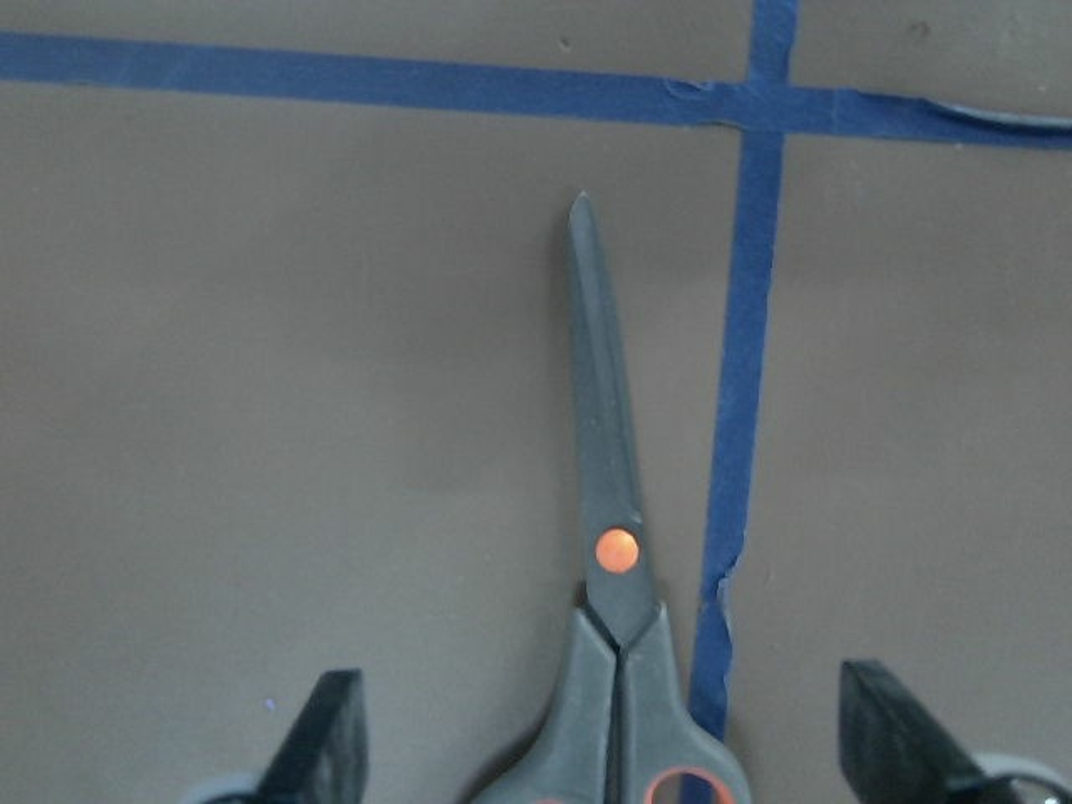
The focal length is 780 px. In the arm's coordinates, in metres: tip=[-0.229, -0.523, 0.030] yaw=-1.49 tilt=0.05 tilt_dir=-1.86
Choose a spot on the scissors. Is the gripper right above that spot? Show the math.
Scissors: pixel (620, 732)
Going straight down, the gripper lands at: (585, 636)
Error right in the image ≈ 0.008 m
Error up in the image ≈ -0.026 m
Image right, in the arm's axes = (cos(yaw), sin(yaw)) = (cos(-1.49), sin(-1.49)) = (0.081, -0.997)
Image up, in the arm's axes = (-sin(yaw), cos(yaw)) = (0.997, 0.081)
Move = error right × image right + error up × image up = 0.008 × (0.081, -0.997) + (-0.026) × (0.997, 0.081) = (-0.025, -0.010) m
Goal = tip + move = (-0.229, -0.523) + (-0.025, -0.010) = (-0.254, -0.533) m
Distance to move = √((-0.025)² + (-0.010)²) = 0.027 m
Lined up (within 0.02 m)? 0.027 ≥ 0.02, so no
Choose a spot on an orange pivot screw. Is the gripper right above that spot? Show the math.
Orange pivot screw: pixel (615, 548)
Going straight down, the gripper lands at: (585, 636)
Error right in the image ≈ 0.008 m
Error up in the image ≈ 0.021 m
Image right, in the arm's axes = (cos(yaw), sin(yaw)) = (cos(-1.49), sin(-1.49)) = (0.081, -0.997)
Image up, in the arm's axes = (-sin(yaw), cos(yaw)) = (0.997, 0.081)
Move = error right × image right + error up × image up = 0.008 × (0.081, -0.997) + 0.021 × (0.997, 0.081) = (0.022, -0.006) m
Goal = tip + move = (-0.229, -0.523) + (0.022, -0.006) = (-0.207, -0.529) m
Distance to move = √(0.022² + (-0.006)²) = 0.023 m
Lined up (within 0.02 m)? 0.023 ≥ 0.02, so no
